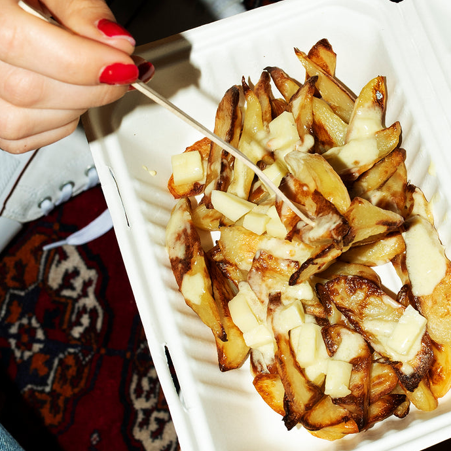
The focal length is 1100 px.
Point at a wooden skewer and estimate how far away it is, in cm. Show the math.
Position in the image: (198, 127)
Edge pixels: (19, 1), (313, 220)
Span in pixels = √((313 − 19)² + (220 − 1)²) = 367 px
Actual span ≈ 17.0 cm
Depth = focal length × actual span ÷ span in pixels = 1100 × 17.0 ÷ 367 = 51.0 cm
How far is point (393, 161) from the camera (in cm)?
56.8
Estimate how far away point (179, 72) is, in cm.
59.6
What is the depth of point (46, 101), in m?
0.49
